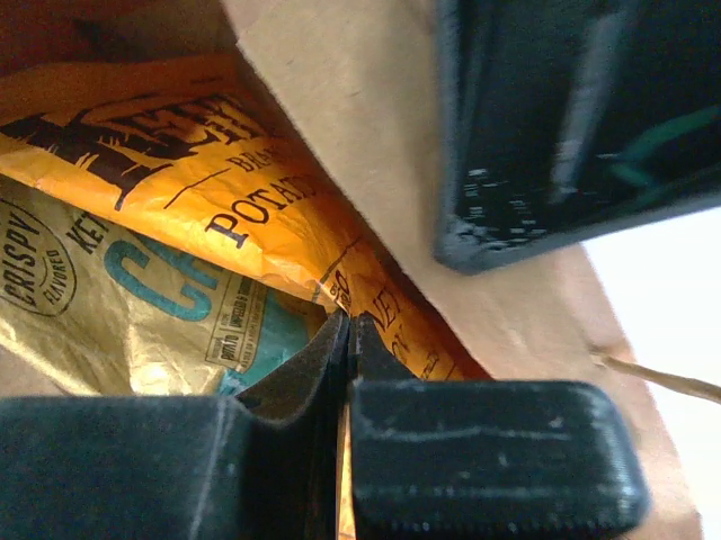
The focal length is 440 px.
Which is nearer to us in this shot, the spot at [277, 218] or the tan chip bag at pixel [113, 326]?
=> The spot at [277, 218] is nearer.
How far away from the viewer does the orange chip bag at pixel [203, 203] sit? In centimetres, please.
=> The depth is 13.4 cm.
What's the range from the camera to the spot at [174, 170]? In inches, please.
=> Approximately 5.5 in.
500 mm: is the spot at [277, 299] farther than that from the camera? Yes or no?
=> no
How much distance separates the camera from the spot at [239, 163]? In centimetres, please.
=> It's roughly 15.3 cm from the lens.
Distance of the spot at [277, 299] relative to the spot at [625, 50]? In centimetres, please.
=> About 17.8 cm.
